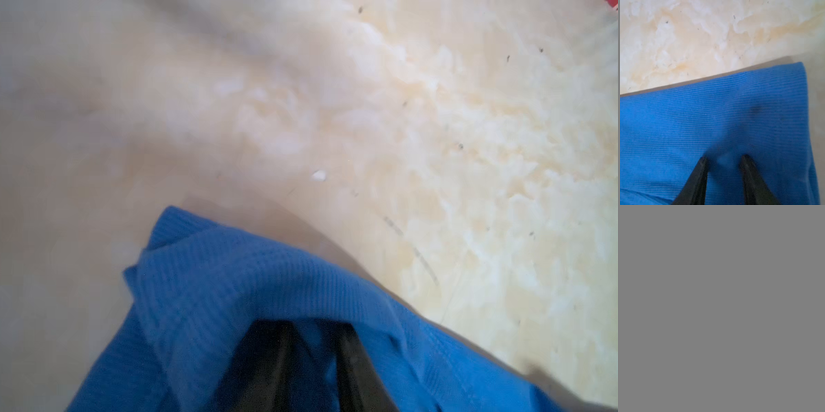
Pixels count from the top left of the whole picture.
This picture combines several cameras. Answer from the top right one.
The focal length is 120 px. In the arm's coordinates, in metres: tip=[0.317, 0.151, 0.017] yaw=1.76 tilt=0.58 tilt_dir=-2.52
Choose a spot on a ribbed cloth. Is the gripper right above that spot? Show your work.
Ribbed cloth: at (682, 124)
Going straight down, the gripper lands at: (722, 165)
Gap right in the image ≈ -0.037 m
Gap up in the image ≈ 0.030 m
Image right, in the arm's axes = (cos(yaw), sin(yaw)) = (cos(1.76), sin(1.76)) = (-0.188, 0.982)
Image up, in the arm's axes = (-sin(yaw), cos(yaw)) = (-0.982, -0.188)
Move = gap right · image right + gap up · image up = -0.037 · (-0.188, 0.982) + 0.030 · (-0.982, -0.188) = (-0.023, -0.042) m
New position = tip + move = (0.317, 0.151) + (-0.023, -0.042) = (0.294, 0.109) m
Distance to move = √((-0.023)² + (-0.042)²) = 0.048 m
Lined up (within 0.02 m)? 0.048 ≥ 0.02, so no
